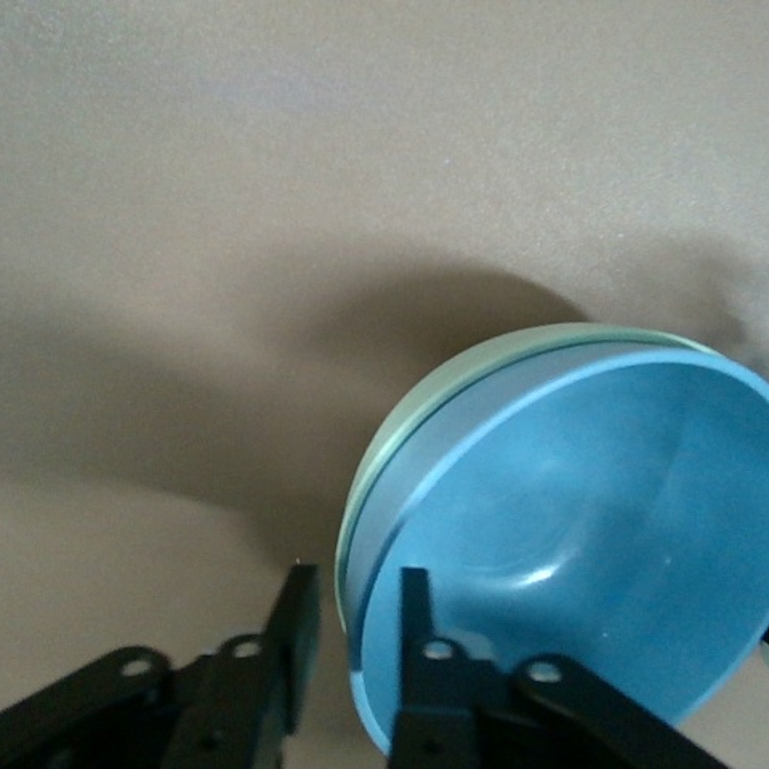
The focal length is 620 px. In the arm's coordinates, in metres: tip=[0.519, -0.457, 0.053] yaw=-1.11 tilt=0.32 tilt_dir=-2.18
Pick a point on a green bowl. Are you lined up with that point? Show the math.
Green bowl: at (390, 431)
Spot straight below the gripper: (358, 626)
Offset right in the image ≈ 0.011 m
Offset up in the image ≈ 0.055 m
Image right, in the arm's axes = (cos(yaw), sin(yaw)) = (cos(-1.11), sin(-1.11)) = (0.445, -0.896)
Image up, in the arm's axes = (-sin(yaw), cos(yaw)) = (0.896, 0.445)
Move = offset right * image right + offset up * image up = 0.011 * (0.445, -0.896) + 0.055 * (0.896, 0.445) = (0.054, 0.015) m
New position = tip + move = (0.519, -0.457) + (0.054, 0.015) = (0.573, -0.442) m
Distance to move = sqrt(0.054^2 + 0.015^2) = 0.056 m
Lined up (within 0.02 m)? 0.056 >= 0.02, so no
